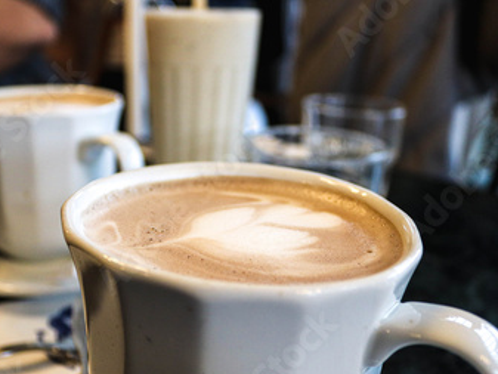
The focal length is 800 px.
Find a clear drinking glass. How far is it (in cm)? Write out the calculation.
Pixel: (353, 136)
Opposite edges: (303, 113), (396, 157)
Span in the image = sqrt((396 - 303)^2 + (157 - 113)^2) = 103 px
Physical span: about 6.8 cm
Depth = focal length * physical span / span in the image = 800 * 6.8 / 103 = 52.8 cm
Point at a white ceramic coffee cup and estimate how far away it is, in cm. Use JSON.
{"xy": [37, 158], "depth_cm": 37.2}
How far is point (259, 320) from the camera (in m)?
0.224
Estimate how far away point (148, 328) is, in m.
0.232
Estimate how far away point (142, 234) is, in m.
0.268
